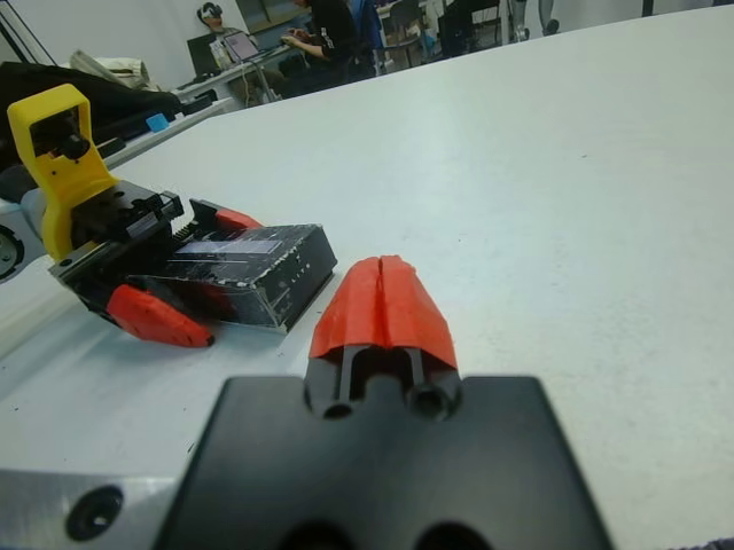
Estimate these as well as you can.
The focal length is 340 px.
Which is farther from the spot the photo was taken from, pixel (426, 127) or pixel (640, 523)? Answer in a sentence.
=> When pixel (426, 127) and pixel (640, 523) are compared by camera distance, the farther is pixel (426, 127).
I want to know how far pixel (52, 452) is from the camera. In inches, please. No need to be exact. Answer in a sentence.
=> The distance from the camera to pixel (52, 452) comes out to 6 in.
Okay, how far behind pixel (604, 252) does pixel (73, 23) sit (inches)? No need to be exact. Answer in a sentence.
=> Measured from the camera, pixel (73, 23) sits behind pixel (604, 252) by 82 in.
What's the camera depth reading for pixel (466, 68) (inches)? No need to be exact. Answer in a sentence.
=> The distance between the lens and pixel (466, 68) is 18 in.
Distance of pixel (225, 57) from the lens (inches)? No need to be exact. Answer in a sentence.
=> As far as I can tell, pixel (225, 57) is 107 in from the camera.
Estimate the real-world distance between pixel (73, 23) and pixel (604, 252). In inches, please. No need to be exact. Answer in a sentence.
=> The real-world distance between pixel (73, 23) and pixel (604, 252) is approximately 140 in.
